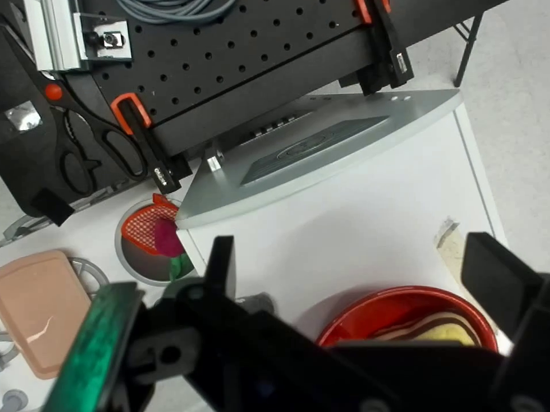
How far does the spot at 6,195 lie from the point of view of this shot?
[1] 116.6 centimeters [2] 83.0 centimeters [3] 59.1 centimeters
[1]
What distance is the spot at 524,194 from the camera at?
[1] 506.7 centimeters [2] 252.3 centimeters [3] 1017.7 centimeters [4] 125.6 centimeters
[4]
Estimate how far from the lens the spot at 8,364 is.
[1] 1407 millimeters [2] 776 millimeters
[2]
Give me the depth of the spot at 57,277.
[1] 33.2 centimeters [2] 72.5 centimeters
[2]
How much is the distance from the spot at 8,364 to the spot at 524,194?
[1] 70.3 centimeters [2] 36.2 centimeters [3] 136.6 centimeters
[3]
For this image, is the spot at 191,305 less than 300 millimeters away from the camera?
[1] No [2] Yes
[2]
